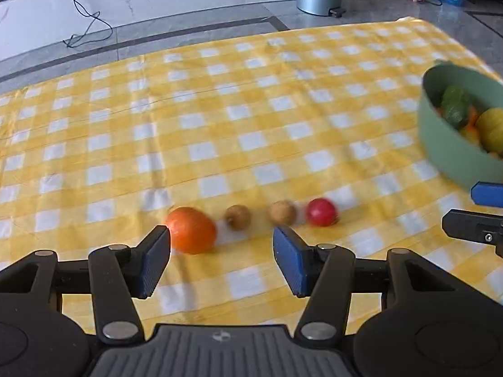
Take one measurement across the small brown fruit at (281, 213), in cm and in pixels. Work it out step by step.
Actual span ≈ 2.8 cm
Opposite edges: (268, 213), (296, 213)
Span in the image = 296 − 268 = 28 px
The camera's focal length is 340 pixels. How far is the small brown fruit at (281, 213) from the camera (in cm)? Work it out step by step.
Distance = focal length × actual span ÷ span in the image = 340 × 2.8 ÷ 28 = 34.0 cm
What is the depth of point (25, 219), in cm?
33.8
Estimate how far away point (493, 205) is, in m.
0.185
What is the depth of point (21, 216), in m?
0.340
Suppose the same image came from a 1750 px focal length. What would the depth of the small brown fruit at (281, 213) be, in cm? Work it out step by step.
Distance = focal length × actual span ÷ span in the image = 1750 × 2.8 ÷ 28 = 175.0 cm
